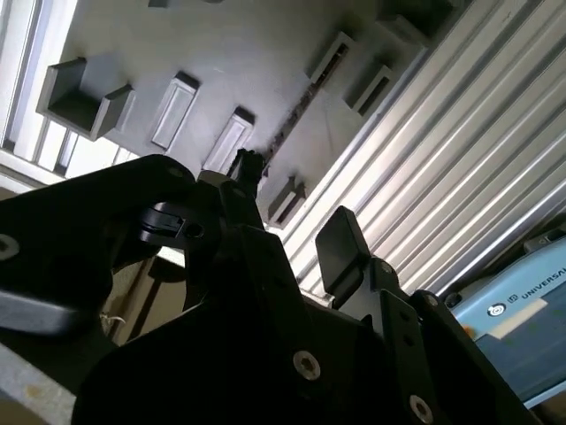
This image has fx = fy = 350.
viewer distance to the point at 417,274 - 14 in
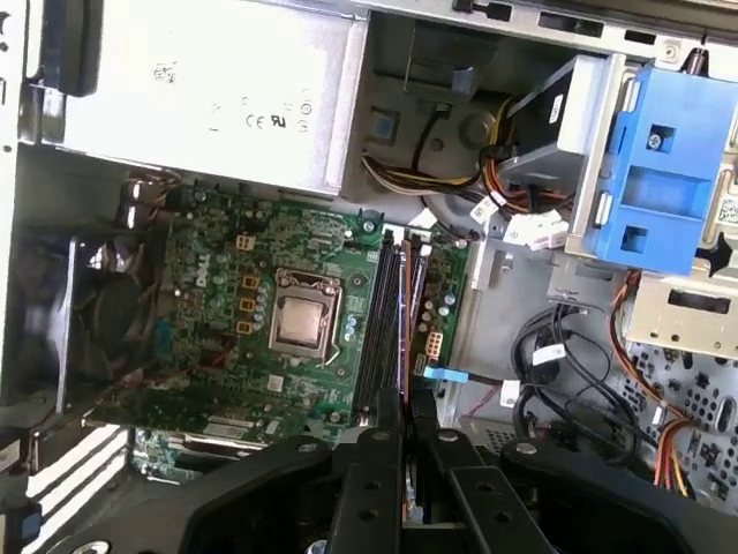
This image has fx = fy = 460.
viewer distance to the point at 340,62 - 8 in
